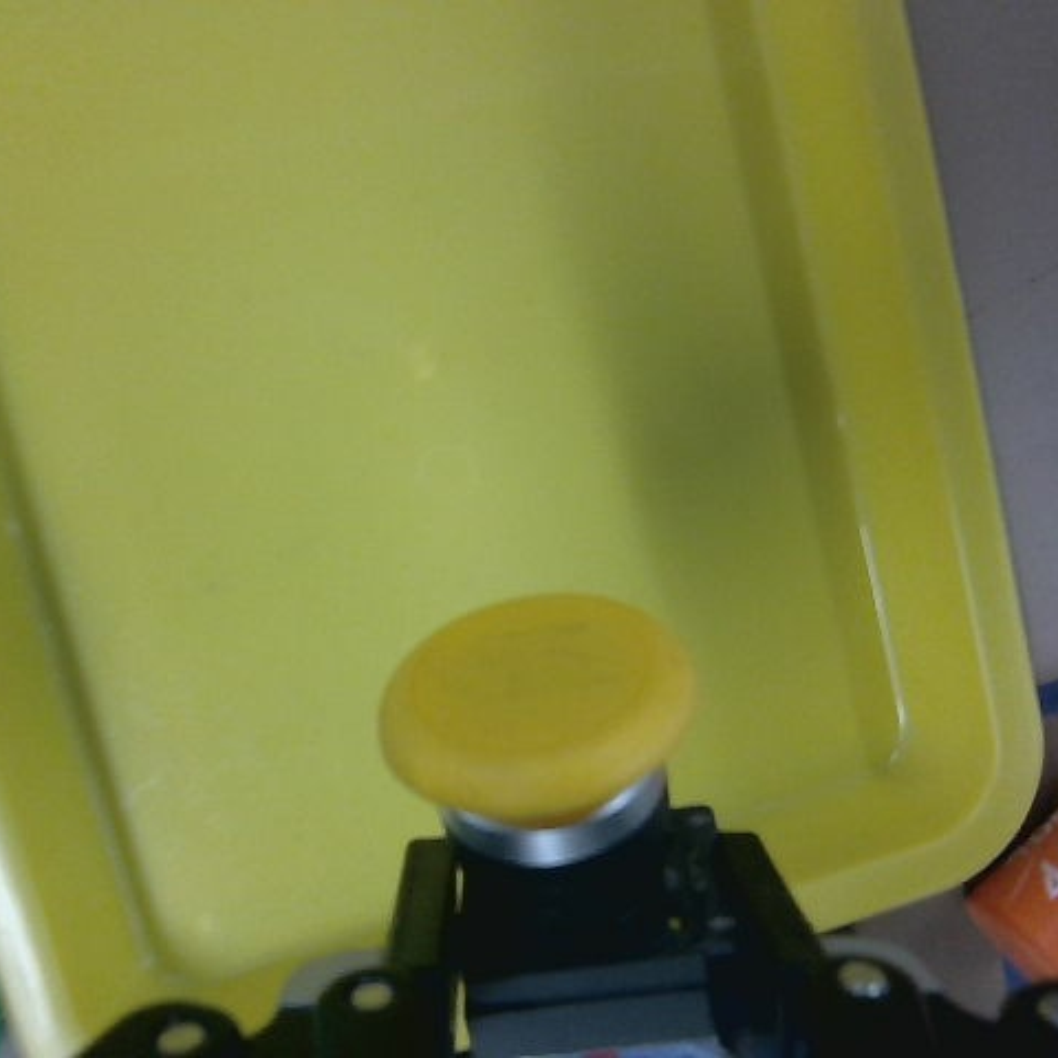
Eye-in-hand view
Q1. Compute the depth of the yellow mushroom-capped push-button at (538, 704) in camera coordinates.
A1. Around 13.5 cm

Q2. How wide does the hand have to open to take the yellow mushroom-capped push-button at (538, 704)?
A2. Around 4.1 cm

